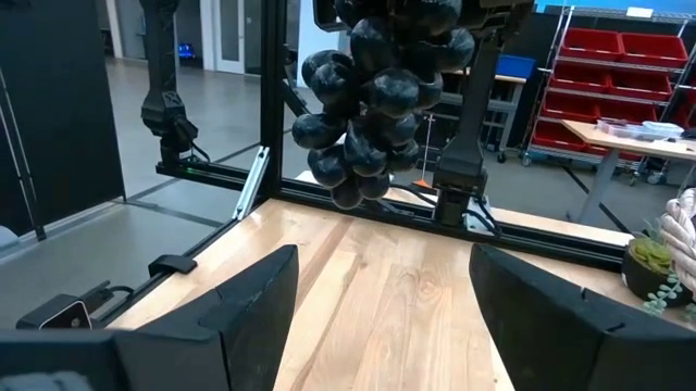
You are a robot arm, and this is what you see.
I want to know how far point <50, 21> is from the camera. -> 171.0 cm
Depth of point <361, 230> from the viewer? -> 62.5 cm
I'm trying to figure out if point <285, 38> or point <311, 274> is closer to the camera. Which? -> Point <311, 274>
